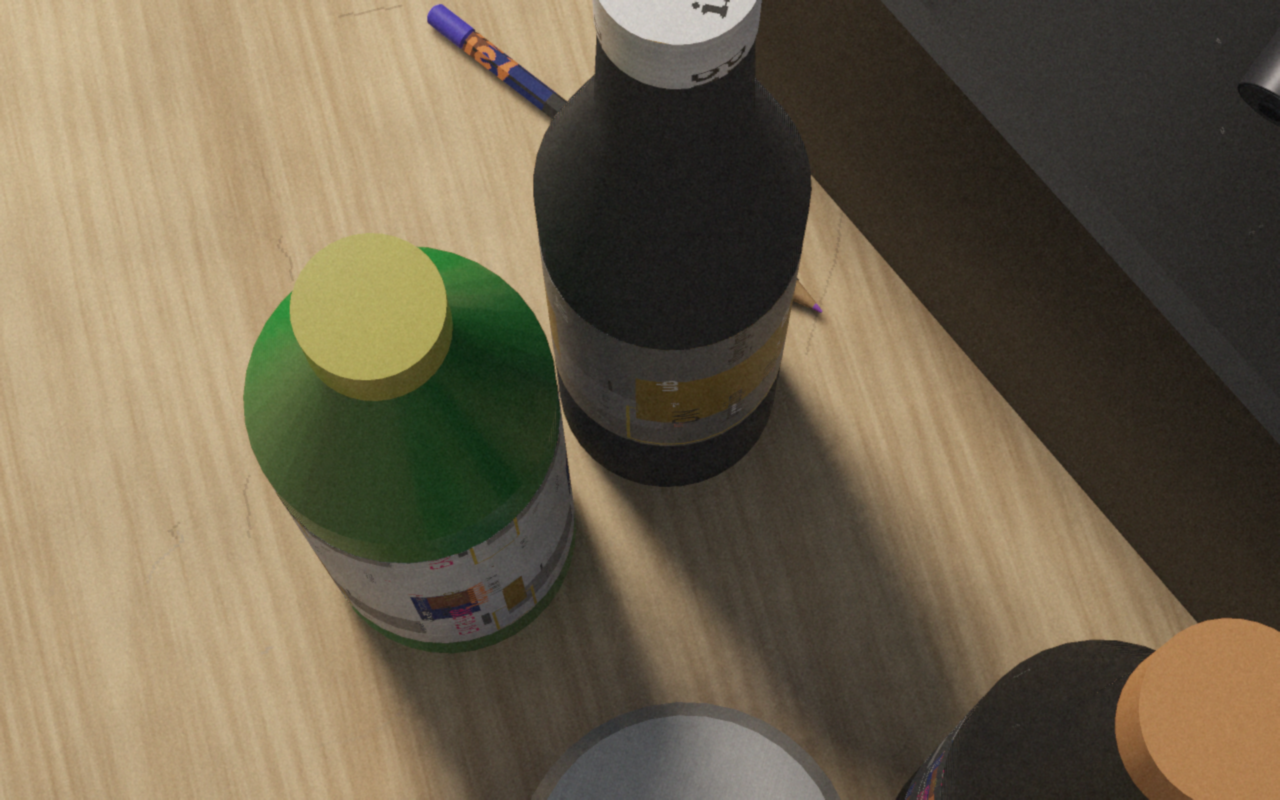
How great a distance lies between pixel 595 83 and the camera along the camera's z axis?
398 millimetres

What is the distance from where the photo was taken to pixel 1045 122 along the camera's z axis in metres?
0.601

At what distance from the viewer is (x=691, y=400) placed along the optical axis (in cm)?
49.8

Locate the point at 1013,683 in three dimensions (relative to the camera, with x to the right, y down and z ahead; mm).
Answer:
(73, 55, 409)

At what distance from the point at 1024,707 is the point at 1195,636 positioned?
0.076 metres

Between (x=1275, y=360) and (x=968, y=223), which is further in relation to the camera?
(x=1275, y=360)

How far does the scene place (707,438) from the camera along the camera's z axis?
20.96 inches

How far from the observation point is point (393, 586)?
0.481 m

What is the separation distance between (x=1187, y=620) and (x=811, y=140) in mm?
166

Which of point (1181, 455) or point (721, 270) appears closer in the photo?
point (721, 270)

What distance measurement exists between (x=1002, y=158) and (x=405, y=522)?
6.33 inches

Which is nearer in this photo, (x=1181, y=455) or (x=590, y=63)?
(x=1181, y=455)

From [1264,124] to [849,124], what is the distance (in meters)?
0.135

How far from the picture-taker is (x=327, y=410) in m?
0.420

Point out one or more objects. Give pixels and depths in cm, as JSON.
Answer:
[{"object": "bottle", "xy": [416, 440], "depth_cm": 42.2}]

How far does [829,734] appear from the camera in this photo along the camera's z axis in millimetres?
551

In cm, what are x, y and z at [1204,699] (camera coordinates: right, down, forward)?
(8.7, 4.6, 32.1)

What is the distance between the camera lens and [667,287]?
0.433 metres
